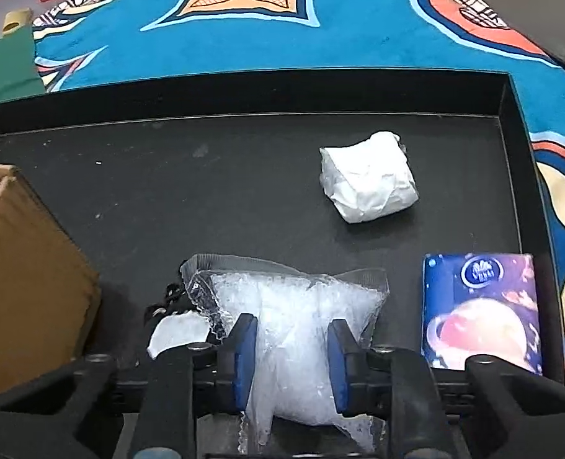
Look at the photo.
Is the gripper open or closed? The gripper is partly open, with its fingers apart on the near side of the tray.
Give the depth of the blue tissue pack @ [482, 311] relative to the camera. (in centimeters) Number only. 18.0
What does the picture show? A black gripper is at a clear plastic packet of white material in a black tray, with a white wrapped lump, a purple-blue packet and a brown box nearby, over a colourful blue patterned cloth.
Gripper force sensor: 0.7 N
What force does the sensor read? 0.7 N
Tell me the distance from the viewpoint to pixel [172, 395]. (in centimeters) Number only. 7.7
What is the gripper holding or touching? It appears to have a clear plastic packet of white material between its fingers.
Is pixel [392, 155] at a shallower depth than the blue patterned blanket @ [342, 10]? yes
